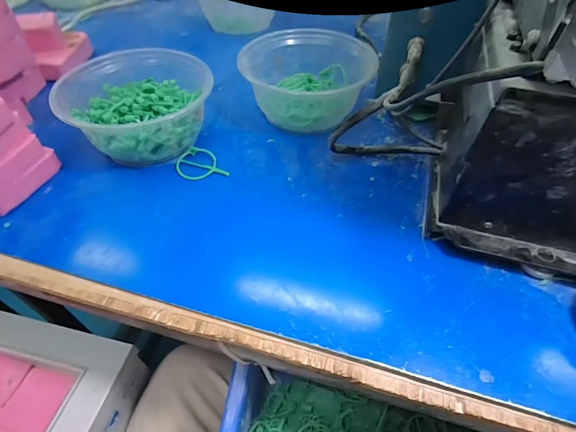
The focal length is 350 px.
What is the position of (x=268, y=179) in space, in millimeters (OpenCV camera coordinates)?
(-18, -33, 319)

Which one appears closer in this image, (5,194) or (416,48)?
(5,194)

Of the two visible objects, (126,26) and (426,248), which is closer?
(426,248)

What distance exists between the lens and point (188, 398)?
0.384 m

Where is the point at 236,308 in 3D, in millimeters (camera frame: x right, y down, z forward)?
(-35, 63, 237)

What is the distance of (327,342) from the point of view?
0.221 metres

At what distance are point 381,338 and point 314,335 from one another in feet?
0.141

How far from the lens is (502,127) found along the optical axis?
0.195 meters

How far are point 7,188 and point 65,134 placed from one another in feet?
0.376

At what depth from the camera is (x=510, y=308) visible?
0.236 meters

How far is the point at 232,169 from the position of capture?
1.074 feet

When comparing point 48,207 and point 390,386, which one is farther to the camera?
point 48,207

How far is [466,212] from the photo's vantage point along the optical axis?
251 mm

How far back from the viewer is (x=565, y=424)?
7.69 inches

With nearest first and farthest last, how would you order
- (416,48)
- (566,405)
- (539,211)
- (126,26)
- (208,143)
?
1. (566,405)
2. (539,211)
3. (416,48)
4. (208,143)
5. (126,26)

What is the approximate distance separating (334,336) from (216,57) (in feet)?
1.335

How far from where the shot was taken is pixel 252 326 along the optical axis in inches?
9.00

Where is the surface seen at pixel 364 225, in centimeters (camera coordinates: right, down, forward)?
(6.3, 0.7, 28.6)

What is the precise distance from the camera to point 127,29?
522mm

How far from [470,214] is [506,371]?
10.4 centimetres

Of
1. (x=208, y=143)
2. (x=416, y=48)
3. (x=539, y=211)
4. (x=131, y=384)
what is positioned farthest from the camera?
(x=131, y=384)

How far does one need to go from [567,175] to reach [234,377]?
0.846 feet

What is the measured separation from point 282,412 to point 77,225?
0.234 meters
